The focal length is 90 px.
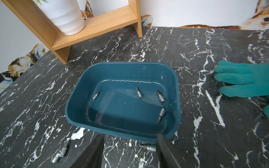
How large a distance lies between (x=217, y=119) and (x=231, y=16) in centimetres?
36.8

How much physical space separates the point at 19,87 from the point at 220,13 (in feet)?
2.759

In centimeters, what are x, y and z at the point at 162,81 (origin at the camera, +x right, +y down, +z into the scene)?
(8.7, -1.0, 25.6)

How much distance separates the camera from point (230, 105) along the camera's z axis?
0.211 m

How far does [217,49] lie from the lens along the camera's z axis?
0.299m

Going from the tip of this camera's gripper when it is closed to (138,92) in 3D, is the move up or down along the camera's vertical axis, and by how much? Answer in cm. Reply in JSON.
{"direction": "up", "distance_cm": 3.1}

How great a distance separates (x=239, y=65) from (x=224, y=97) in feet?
0.294

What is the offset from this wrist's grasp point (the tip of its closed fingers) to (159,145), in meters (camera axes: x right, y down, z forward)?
(0.023, -0.004, -0.018)

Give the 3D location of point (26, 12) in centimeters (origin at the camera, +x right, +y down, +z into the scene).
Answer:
(-33.8, -21.9, 30.4)

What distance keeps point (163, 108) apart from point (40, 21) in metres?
0.510

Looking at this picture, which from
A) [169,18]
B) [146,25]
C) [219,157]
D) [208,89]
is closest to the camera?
[219,157]

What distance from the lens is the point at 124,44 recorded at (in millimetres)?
412

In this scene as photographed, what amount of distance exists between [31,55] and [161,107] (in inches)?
28.60

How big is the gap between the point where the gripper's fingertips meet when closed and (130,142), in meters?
0.137

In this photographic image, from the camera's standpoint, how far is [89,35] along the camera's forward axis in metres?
0.368

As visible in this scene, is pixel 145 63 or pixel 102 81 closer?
pixel 145 63

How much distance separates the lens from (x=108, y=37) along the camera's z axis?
0.469 meters

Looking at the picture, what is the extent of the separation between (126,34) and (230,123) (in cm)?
45.6

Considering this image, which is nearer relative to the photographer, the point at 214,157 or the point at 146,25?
the point at 214,157

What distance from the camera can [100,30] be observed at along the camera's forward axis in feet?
1.213

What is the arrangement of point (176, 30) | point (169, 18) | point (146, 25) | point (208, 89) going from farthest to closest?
point (146, 25), point (169, 18), point (176, 30), point (208, 89)

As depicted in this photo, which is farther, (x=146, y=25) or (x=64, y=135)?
(x=146, y=25)

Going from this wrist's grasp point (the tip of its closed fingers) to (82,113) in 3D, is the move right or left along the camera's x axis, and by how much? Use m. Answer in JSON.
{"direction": "left", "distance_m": 0.130}

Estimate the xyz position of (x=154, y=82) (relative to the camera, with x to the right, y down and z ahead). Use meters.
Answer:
(0.068, -0.007, 0.273)

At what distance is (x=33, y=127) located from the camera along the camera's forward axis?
0.933ft

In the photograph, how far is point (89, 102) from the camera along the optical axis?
28.1 centimetres

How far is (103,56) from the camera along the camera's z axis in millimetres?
397
